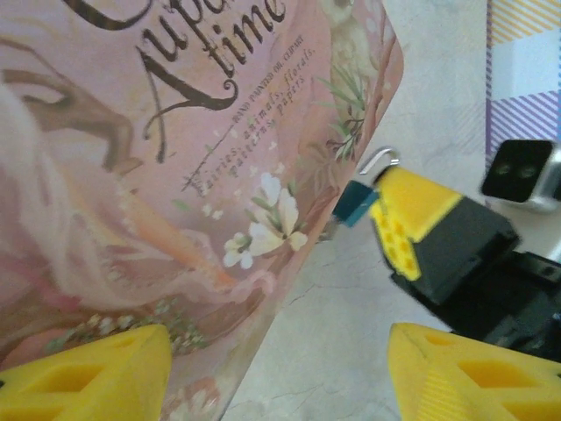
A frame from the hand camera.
Q: gripper has to go left to reach the padlock located at (x=355, y=203)?
[A] No
[B] Yes
A: A
Q: gripper has to go left to reach the pink illustrated box located at (x=175, y=174)?
[A] No
[B] Yes
A: B
Q: how far in front of the tool tip is the pink illustrated box located at (x=175, y=174), along the approach
[A] 3.8 centimeters
[B] 2.3 centimeters
A: B
Q: Along the tool's pointing axis, how far past the tip is the padlock located at (x=355, y=203)?
[A] 3.6 centimeters
[B] 10.8 centimeters
[C] 6.3 centimeters
A: B
